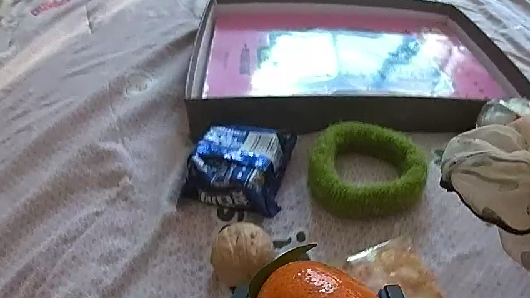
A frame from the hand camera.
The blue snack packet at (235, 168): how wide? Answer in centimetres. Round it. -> 6 cm
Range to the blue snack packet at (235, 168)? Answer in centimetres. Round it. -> 22 cm
